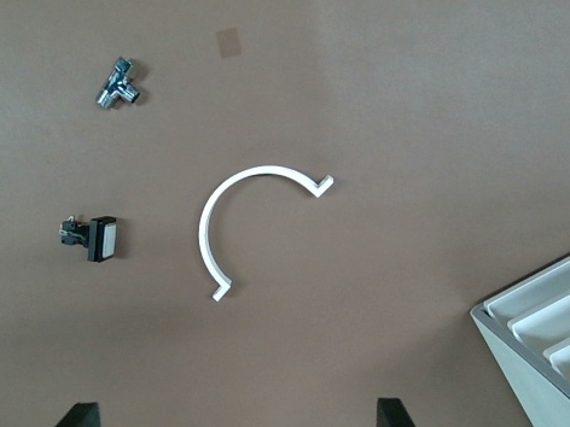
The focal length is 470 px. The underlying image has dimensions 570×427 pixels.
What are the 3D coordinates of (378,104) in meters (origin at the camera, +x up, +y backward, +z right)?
(0.124, -0.541, 0.106)

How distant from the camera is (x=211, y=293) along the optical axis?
0.569m

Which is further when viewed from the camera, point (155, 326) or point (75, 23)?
point (155, 326)

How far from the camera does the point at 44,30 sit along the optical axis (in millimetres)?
522

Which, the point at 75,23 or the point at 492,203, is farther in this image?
the point at 492,203

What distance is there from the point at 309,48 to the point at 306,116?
2.91 inches

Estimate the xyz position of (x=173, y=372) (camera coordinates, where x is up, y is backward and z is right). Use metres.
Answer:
(-0.202, -0.582, -0.142)

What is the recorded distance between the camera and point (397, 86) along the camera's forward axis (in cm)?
53.8

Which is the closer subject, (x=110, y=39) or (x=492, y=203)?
(x=110, y=39)

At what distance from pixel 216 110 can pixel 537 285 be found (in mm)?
431

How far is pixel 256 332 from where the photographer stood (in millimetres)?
577

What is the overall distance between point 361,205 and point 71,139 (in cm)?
34.7

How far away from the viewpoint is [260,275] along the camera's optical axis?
56.7 cm

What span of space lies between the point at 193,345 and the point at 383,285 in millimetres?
247

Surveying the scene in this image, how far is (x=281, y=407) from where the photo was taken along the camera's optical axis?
1.941 feet

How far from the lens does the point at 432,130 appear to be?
54.6 centimetres

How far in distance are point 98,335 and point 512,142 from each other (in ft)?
1.807

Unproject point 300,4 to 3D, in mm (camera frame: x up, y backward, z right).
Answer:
(230, -524, 16)

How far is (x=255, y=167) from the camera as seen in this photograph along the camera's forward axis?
0.548 m

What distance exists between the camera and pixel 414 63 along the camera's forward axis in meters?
0.535

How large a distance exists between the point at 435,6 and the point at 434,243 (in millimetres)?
266
